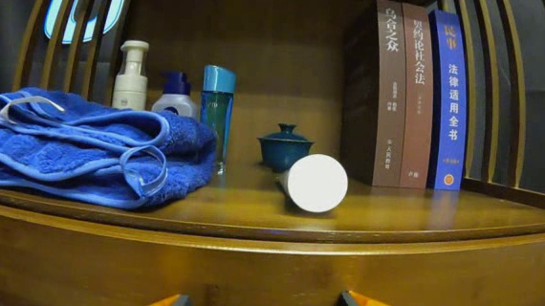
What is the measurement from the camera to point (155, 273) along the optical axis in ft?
0.417

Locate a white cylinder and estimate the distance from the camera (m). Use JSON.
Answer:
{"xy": [316, 184], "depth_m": 0.189}

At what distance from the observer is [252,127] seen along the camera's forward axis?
1.611ft

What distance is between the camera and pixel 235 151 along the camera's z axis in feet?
1.613

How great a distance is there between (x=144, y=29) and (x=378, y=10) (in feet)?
1.227

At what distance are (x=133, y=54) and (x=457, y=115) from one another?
1.348 feet

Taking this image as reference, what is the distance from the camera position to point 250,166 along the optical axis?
0.439 meters

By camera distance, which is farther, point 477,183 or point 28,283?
point 477,183

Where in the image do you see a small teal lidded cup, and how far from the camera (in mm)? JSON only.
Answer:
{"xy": [284, 147], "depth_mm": 377}

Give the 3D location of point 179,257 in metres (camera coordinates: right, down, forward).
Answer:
(-0.041, 0.053, 0.128)

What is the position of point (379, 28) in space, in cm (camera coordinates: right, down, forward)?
(12.9, -17.4, 33.6)

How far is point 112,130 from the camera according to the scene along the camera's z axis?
183 millimetres

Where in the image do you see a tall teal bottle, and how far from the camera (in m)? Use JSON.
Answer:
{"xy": [217, 108], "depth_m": 0.356}

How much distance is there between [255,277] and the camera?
0.129m

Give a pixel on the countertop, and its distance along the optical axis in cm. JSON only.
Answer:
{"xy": [237, 208], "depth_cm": 18.7}

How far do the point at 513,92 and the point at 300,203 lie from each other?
0.295 m

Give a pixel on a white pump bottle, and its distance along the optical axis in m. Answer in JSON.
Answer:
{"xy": [132, 76], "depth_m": 0.352}

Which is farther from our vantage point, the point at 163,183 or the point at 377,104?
the point at 377,104

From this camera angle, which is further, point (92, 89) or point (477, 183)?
point (92, 89)

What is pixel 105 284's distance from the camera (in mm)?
126

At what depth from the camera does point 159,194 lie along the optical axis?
0.164m

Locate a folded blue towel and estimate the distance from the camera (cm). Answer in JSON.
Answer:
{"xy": [89, 151], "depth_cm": 16.3}

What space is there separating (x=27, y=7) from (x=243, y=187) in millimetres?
1064
